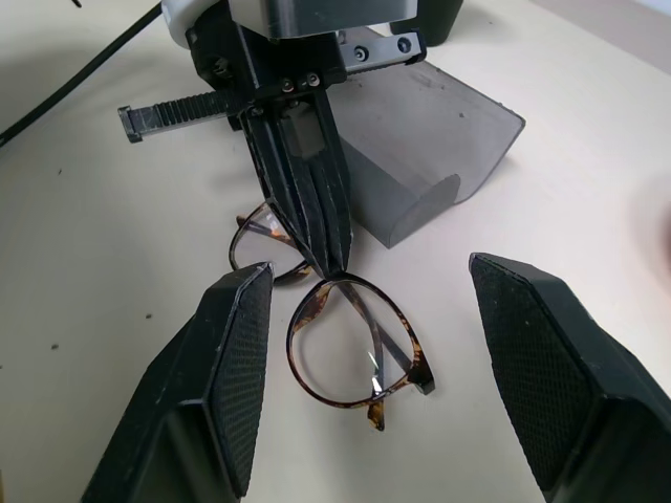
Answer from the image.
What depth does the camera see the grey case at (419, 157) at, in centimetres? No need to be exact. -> 24 centimetres.
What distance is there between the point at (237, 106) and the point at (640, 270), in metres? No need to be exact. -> 0.22 metres.
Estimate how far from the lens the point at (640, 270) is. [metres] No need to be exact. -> 0.22 metres.
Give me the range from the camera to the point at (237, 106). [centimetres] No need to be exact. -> 16 centimetres.
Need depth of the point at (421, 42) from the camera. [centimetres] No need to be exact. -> 17 centimetres.
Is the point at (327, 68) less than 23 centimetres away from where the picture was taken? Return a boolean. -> True
